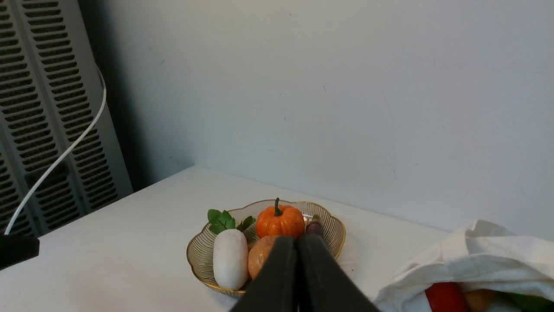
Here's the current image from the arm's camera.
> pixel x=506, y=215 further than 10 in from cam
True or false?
True
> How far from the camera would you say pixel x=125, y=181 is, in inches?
Somewhere near 45.4 in.
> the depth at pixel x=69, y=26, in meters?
It's 0.977 m away.
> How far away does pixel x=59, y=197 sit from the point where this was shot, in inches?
Around 39.5 in.
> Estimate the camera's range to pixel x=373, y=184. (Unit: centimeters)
I'd say 70.2 cm.
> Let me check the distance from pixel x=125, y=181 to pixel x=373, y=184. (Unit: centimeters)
My estimate is 77.0 cm.
